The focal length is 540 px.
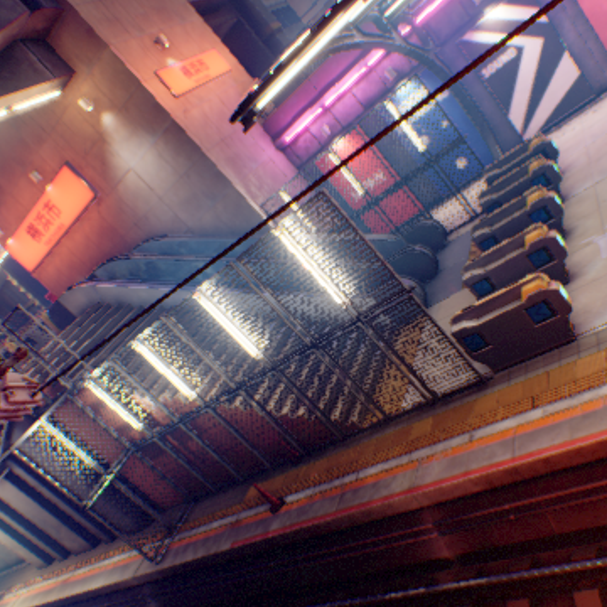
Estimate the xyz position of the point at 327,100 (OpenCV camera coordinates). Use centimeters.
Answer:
(102, -786, 2115)

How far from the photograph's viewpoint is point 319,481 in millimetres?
11971

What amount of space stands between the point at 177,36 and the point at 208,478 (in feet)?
55.0

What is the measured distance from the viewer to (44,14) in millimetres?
18162

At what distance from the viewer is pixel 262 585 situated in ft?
41.2

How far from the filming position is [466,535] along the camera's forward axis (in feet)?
29.9

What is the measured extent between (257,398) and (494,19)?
1461 centimetres

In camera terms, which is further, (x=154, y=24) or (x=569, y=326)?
(x=154, y=24)

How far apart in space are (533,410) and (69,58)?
62.3ft

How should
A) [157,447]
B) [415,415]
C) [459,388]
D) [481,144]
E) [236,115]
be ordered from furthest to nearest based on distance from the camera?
[481,144] → [157,447] → [415,415] → [459,388] → [236,115]

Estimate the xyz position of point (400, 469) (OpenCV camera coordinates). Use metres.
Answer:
(1.89, 3.21, 10.18)

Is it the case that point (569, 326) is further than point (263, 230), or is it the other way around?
point (263, 230)

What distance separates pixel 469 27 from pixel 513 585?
17369mm

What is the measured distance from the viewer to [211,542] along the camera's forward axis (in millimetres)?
13578

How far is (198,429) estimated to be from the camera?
14645mm

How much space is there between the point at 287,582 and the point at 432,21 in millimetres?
17913

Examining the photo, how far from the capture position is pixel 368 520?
10241mm

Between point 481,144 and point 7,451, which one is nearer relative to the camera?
point 7,451

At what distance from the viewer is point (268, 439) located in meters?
13.9

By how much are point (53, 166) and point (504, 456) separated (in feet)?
68.3

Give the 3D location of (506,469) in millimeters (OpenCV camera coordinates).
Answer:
(3224, 2633, 8262)

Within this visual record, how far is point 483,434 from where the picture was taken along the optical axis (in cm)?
921

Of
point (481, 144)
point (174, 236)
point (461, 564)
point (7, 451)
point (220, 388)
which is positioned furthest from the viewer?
point (174, 236)
